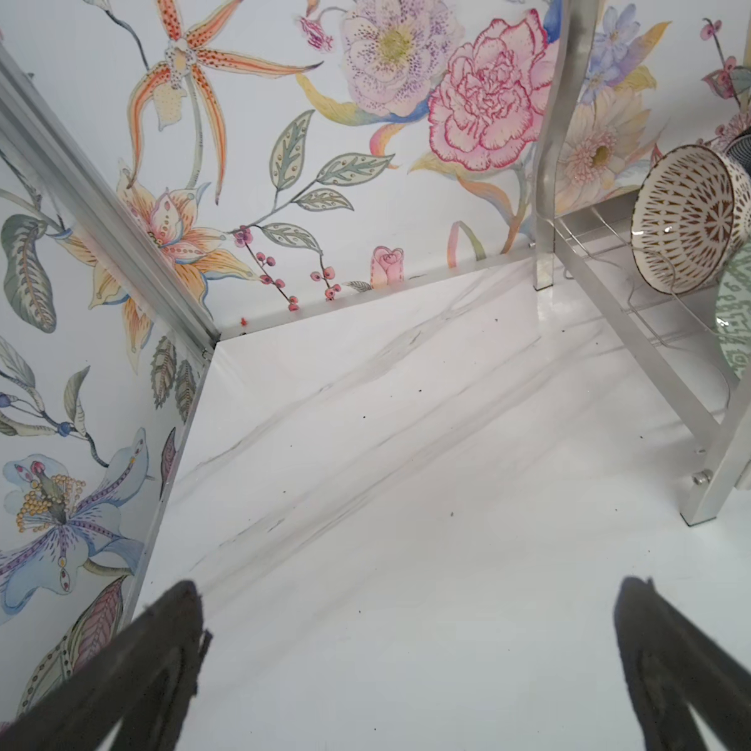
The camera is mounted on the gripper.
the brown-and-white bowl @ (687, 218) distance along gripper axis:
12.8 in.
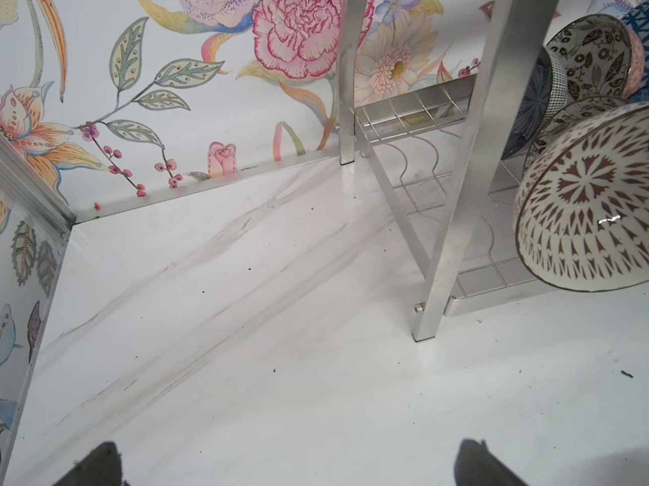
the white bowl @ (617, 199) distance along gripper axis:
6.1 in.
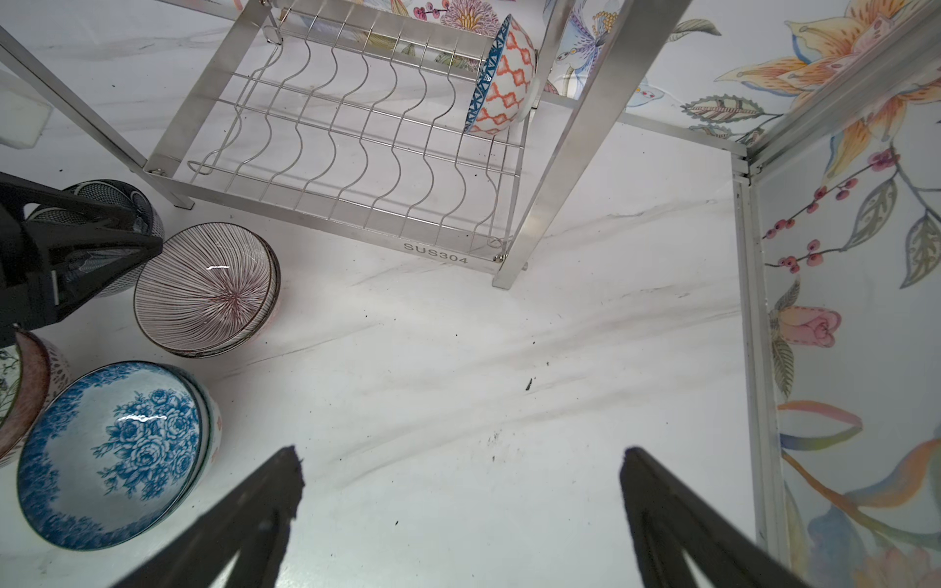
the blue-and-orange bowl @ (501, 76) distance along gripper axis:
12.1 in.
